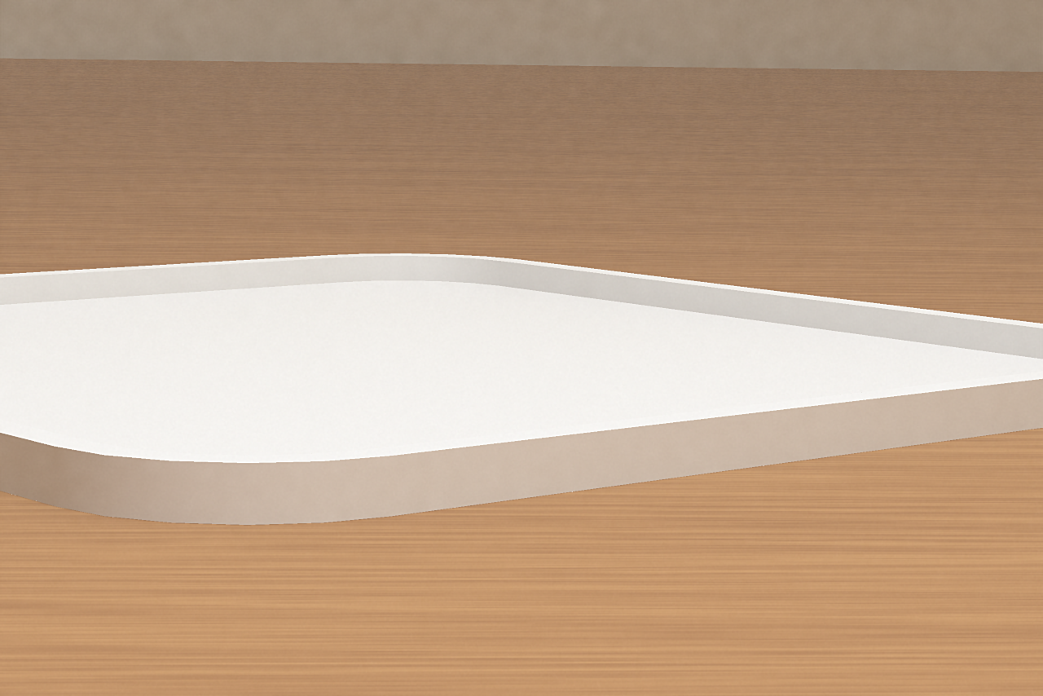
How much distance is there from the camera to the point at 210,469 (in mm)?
474

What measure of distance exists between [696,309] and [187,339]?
15.8cm

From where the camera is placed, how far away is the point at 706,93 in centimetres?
292.0

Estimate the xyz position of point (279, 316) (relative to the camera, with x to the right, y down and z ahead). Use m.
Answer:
(-0.067, -0.009, 0.764)

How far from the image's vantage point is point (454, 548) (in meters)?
0.457

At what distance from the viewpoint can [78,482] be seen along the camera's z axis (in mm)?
485

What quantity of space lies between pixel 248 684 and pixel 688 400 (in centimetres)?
26.0

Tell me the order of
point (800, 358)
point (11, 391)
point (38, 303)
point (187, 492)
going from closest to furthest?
point (187, 492) < point (11, 391) < point (800, 358) < point (38, 303)

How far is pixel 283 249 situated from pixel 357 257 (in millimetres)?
147

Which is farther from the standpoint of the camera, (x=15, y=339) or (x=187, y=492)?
(x=15, y=339)

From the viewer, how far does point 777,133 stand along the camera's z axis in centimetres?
200.5

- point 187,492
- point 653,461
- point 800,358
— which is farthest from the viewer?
point 800,358

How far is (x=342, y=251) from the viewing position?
100.1 cm

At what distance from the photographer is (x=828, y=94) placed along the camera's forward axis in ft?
9.688

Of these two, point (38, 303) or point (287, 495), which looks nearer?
point (287, 495)

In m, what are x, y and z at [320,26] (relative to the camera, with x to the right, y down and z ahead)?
(-0.301, -0.483, 4.141)

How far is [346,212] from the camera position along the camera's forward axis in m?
1.188

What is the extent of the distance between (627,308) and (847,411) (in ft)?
0.795

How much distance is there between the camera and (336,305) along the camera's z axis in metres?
0.794

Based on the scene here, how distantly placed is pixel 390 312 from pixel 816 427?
245mm

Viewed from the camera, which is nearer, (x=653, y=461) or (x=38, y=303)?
(x=653, y=461)

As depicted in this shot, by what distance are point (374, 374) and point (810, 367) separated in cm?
10.7

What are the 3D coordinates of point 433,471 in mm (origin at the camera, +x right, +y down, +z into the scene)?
(-16, 22, 490)
